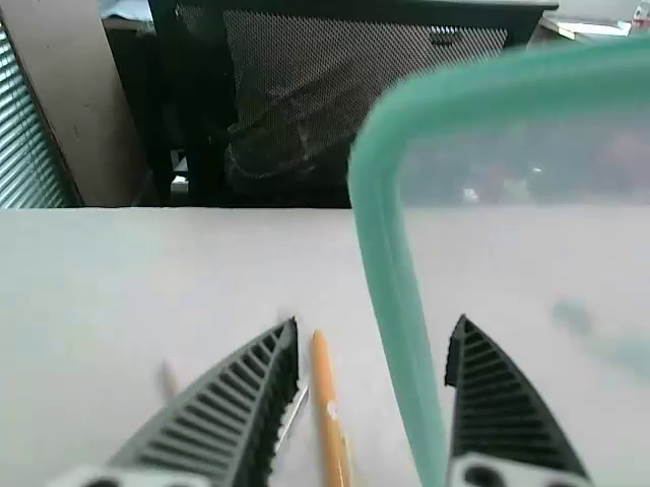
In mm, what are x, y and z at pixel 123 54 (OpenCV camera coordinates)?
(-587, -549, 1325)

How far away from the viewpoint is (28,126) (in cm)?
94.4

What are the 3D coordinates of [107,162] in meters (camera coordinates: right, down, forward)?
(-0.557, -0.208, 1.165)

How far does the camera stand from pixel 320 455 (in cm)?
26.8

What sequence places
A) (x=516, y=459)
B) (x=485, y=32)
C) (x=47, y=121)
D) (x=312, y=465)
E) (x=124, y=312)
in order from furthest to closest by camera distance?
1. (x=47, y=121)
2. (x=485, y=32)
3. (x=124, y=312)
4. (x=312, y=465)
5. (x=516, y=459)

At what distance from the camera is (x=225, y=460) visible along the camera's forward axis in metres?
0.08

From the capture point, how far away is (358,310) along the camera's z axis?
358mm

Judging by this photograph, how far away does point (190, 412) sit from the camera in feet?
0.30

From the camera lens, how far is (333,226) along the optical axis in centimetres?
44.7

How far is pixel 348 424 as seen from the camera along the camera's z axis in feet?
0.93

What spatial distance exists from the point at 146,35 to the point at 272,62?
0.91 m

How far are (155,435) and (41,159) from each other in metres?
1.09

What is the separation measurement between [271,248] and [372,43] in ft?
1.00

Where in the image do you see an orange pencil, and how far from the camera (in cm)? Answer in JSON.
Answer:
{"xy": [328, 405], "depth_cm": 28.9}

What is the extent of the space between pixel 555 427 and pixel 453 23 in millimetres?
564

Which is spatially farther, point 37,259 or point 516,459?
point 37,259

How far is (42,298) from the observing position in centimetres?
37.4

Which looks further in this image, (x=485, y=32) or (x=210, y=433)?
(x=485, y=32)
